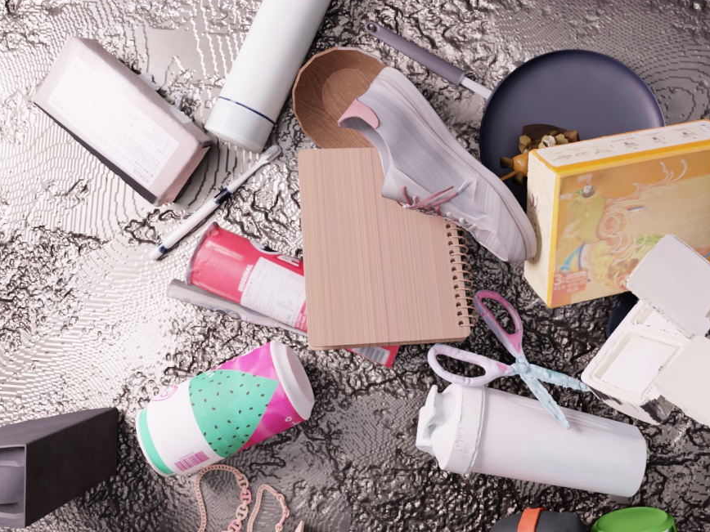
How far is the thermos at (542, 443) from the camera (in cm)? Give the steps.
Edge pixels: (418, 423), (647, 454)
Actual size across the view ~ 23.5 cm
Size in the image = sqrt((647 - 418)**2 + (454 - 423)**2) = 231 px
Focal length ~ 750 px
Depth = focal length * actual size / size in the image = 750 * 23.5 / 231 = 76.3 cm
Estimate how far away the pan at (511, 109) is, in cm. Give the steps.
Edge pixels: (367, 22), (525, 206)
Actual size across the view ~ 26.2 cm
Size in the image = sqrt((525 - 367)**2 + (206 - 22)**2) = 243 px
Depth = focal length * actual size / size in the image = 750 * 26.2 / 243 = 80.9 cm
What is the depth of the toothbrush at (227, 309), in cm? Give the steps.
Edge pixels: (166, 287), (305, 333)
Actual size across the view ~ 15.7 cm
Size in the image = sqrt((305 - 166)**2 + (333 - 287)**2) = 146 px
Depth = focal length * actual size / size in the image = 750 * 15.7 / 146 = 80.7 cm
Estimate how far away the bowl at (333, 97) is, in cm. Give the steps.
Edge pixels: (339, 47), (339, 148)
Actual size across the view ~ 10.8 cm
Size in the image = 148 - 47 = 101 px
Depth = focal length * actual size / size in the image = 750 * 10.8 / 101 = 80.2 cm
